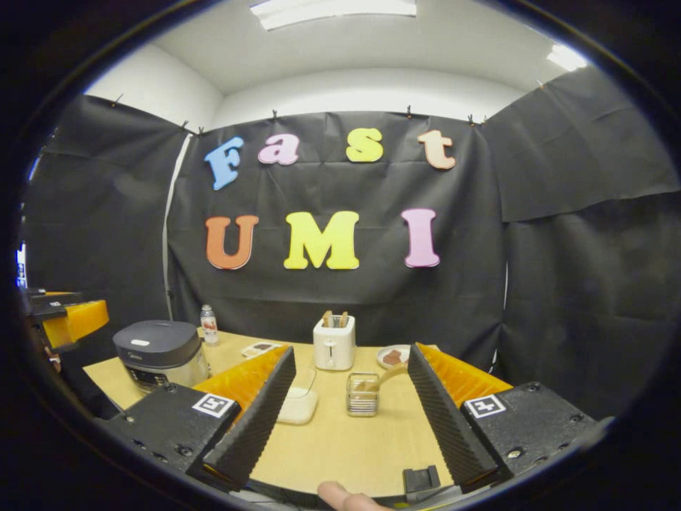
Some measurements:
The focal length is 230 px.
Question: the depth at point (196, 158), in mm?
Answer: 1068 mm.

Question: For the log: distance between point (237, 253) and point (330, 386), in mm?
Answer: 809 mm.

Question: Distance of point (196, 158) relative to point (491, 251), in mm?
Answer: 1764 mm.

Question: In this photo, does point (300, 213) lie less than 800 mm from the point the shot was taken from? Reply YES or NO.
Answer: NO.

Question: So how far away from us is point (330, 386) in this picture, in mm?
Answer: 548 mm.

